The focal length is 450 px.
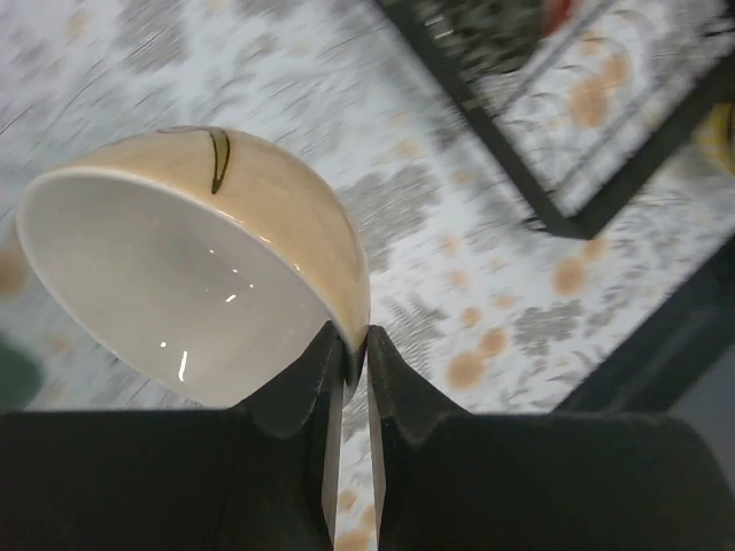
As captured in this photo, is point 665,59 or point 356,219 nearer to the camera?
point 356,219

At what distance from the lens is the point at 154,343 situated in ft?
0.58

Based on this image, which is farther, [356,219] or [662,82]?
[662,82]

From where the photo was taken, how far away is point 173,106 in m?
0.35

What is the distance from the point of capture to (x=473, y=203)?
43.4cm

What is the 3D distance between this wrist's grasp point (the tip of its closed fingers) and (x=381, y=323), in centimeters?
28.1

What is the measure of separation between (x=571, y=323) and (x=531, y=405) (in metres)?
0.10

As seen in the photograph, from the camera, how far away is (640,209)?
492 mm

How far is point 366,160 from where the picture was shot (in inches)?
15.72

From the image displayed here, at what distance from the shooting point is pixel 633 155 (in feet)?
1.43

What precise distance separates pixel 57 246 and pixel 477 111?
294 mm

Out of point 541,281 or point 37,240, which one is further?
point 541,281

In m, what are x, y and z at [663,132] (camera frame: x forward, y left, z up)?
(0.427, -0.293, 0.141)

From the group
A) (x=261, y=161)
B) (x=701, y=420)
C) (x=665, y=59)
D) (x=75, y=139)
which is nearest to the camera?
(x=261, y=161)

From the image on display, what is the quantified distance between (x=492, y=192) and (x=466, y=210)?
3.2 cm

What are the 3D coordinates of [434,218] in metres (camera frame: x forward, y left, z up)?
(0.426, -0.072, 0.058)

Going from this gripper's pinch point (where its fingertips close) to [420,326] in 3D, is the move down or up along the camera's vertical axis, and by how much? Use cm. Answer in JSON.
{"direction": "down", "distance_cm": 2.8}

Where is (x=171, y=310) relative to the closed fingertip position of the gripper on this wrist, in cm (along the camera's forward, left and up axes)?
(2.9, 7.3, 0.6)

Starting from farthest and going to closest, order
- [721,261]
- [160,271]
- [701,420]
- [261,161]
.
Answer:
[701,420] → [721,261] → [160,271] → [261,161]

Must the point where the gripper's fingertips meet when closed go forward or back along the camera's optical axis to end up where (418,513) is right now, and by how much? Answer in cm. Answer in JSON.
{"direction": "back", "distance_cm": 9.5}

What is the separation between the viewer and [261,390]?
9.0 centimetres

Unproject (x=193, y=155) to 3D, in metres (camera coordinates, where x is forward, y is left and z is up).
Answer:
(0.123, 0.045, 0.034)

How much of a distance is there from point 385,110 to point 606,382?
39.8 centimetres

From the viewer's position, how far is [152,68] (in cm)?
34.2

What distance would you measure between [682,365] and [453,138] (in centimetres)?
41.4

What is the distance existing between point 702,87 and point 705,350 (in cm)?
32.3

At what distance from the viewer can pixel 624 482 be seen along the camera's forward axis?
31 mm
